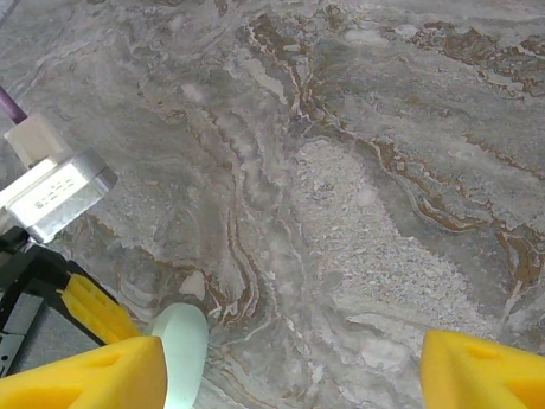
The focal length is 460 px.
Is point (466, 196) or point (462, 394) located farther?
point (466, 196)

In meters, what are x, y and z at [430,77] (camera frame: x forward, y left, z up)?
(0.302, -0.106, 0.085)

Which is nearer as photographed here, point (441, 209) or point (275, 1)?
point (441, 209)

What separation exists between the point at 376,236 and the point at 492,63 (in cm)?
13.5

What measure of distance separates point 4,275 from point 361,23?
11.56 inches

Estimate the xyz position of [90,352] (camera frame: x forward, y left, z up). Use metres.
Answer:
(0.085, 0.032, -0.026)

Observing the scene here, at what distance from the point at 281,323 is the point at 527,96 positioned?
0.198 meters

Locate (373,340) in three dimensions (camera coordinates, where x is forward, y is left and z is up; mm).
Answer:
(246, -54, -72)

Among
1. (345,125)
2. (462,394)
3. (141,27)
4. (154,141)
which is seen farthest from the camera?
(141,27)

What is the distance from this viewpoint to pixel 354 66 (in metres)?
0.335

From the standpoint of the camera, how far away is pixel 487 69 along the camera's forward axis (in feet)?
0.936

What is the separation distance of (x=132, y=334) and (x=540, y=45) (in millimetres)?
301

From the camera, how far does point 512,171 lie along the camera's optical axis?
250mm

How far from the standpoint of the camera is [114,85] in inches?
18.41

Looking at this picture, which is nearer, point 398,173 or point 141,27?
point 398,173

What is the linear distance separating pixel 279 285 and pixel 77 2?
511mm

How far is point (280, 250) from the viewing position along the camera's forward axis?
296 millimetres

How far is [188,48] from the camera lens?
439 mm

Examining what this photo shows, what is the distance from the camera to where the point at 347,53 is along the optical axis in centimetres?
34.5

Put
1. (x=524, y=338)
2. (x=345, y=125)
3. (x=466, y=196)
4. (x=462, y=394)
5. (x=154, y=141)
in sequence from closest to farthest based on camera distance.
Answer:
(x=462, y=394) < (x=524, y=338) < (x=466, y=196) < (x=345, y=125) < (x=154, y=141)

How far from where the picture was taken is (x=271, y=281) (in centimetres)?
28.9

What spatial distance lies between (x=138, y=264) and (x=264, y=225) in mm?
104

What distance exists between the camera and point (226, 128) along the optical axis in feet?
1.202
